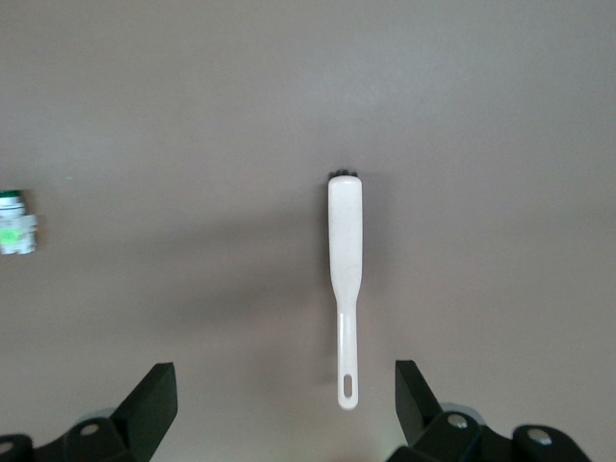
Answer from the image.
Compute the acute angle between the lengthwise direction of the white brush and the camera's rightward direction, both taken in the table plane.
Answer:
88°.
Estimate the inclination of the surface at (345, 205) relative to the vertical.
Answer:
88°.
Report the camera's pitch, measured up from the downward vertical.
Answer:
14°.
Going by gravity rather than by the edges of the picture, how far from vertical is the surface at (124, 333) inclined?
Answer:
90°.
